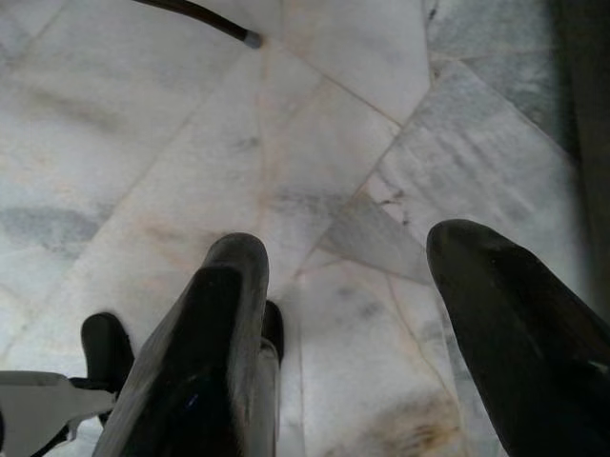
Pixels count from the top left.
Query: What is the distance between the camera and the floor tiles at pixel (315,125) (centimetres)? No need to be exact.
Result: Maybe 67 centimetres.
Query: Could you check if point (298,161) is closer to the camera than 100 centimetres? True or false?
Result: True.
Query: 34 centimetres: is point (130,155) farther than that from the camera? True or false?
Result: True.
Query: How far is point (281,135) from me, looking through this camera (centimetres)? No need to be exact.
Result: It's roughly 66 centimetres from the lens.
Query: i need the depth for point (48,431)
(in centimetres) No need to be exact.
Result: I'd estimate 39 centimetres.
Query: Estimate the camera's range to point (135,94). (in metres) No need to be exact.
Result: Close to 0.68 metres.
